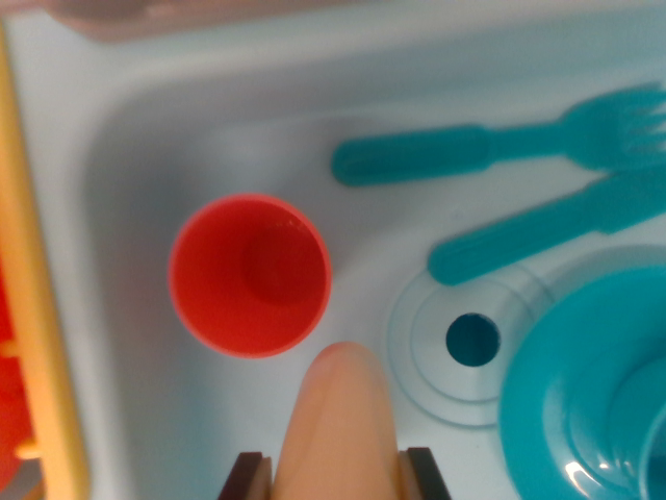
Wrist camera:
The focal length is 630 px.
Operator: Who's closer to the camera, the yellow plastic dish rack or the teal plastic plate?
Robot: the yellow plastic dish rack
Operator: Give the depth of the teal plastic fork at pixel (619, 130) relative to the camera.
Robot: 7.9 inches
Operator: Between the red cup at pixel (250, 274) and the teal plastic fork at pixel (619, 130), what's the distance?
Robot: 5.0 inches
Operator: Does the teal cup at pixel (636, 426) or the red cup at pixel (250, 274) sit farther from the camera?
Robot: the red cup
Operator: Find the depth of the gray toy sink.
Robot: 7.2 inches
